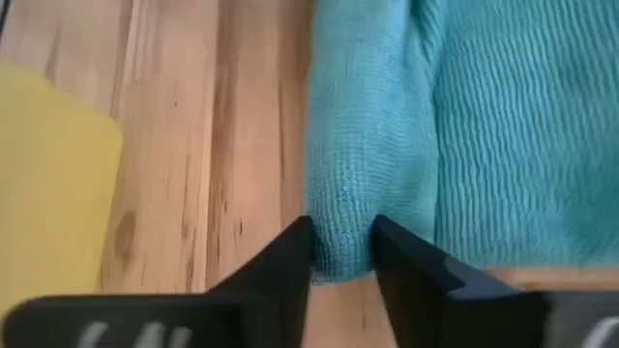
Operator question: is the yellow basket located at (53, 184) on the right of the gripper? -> nope
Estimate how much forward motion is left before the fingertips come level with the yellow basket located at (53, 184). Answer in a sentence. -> In the pointing direction, the distance still to close between the jaws and the yellow basket located at (53, 184) is 61 millimeters.
